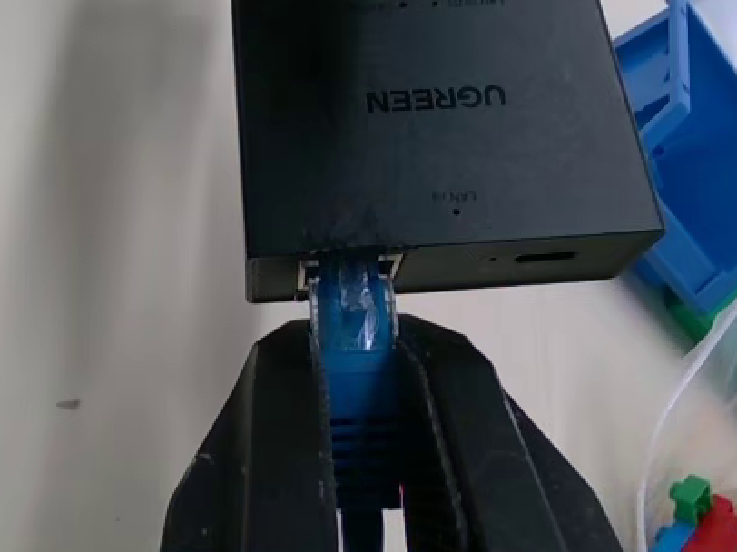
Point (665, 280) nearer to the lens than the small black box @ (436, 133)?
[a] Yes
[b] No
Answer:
b
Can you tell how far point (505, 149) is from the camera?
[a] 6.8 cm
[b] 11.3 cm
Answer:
b
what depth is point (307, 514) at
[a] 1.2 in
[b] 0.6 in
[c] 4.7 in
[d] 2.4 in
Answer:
d
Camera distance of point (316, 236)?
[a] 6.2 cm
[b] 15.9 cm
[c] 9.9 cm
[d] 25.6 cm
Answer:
c
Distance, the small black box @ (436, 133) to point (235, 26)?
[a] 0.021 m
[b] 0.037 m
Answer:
b
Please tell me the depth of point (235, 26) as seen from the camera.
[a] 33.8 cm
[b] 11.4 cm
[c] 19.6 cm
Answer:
b
